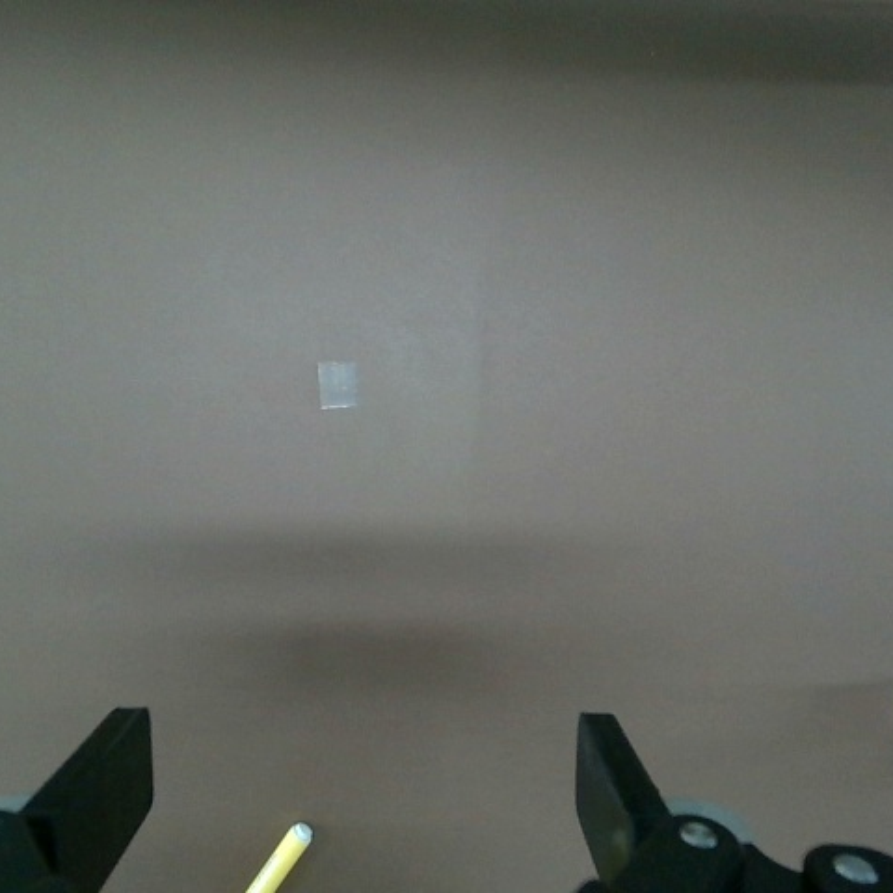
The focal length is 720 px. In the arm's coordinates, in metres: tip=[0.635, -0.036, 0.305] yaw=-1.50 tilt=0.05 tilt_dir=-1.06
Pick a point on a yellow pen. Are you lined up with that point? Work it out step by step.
Yellow pen: pixel (296, 841)
Going straight down, the gripper lands at: (375, 518)
Error right in the image ~ -0.056 m
Error up in the image ~ -0.213 m
Image right, in the arm's axes = (cos(yaw), sin(yaw)) = (cos(-1.50), sin(-1.50)) = (0.071, -0.997)
Image up, in the arm's axes = (-sin(yaw), cos(yaw)) = (0.997, 0.071)
Move = error right * image right + error up * image up = -0.056 * (0.071, -0.997) + (-0.213) * (0.997, 0.071) = (-0.216, 0.041) m
Target = tip + move = (0.635, -0.036) + (-0.216, 0.041) = (0.419, 0.005) m
Distance to move = sqrt((-0.216)**2 + 0.041**2) = 0.220 m
Lined up (within 0.02 m)? 0.220 >= 0.02, so no
